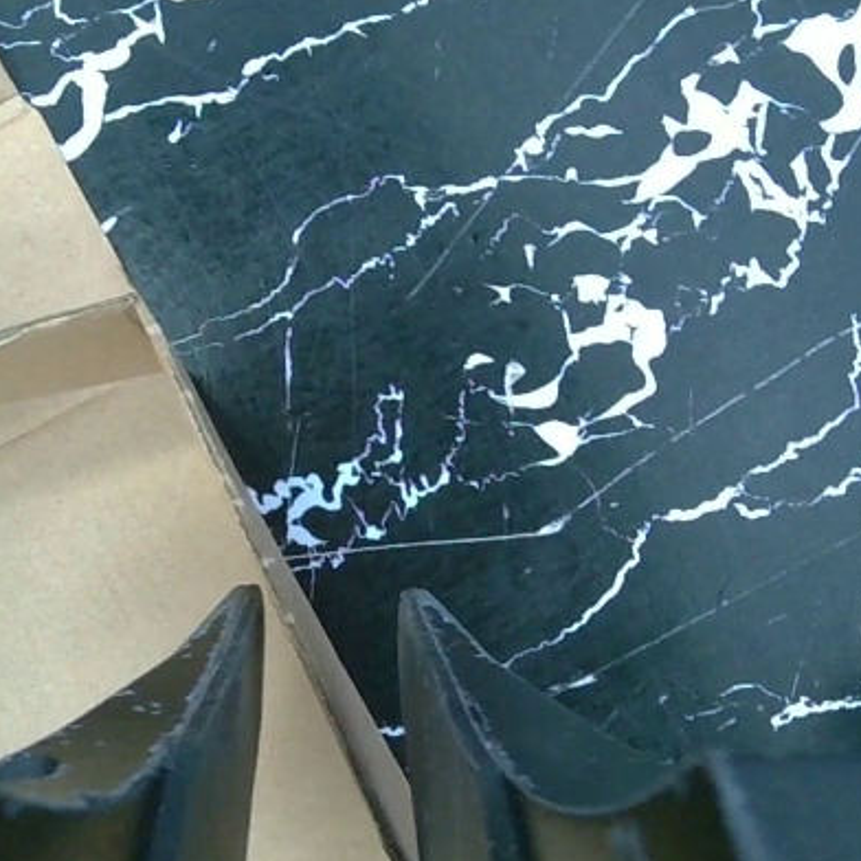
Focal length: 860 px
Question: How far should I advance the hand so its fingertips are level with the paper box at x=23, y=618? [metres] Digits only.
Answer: 0.013

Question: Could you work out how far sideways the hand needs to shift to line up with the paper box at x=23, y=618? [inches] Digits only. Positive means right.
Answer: -2.5

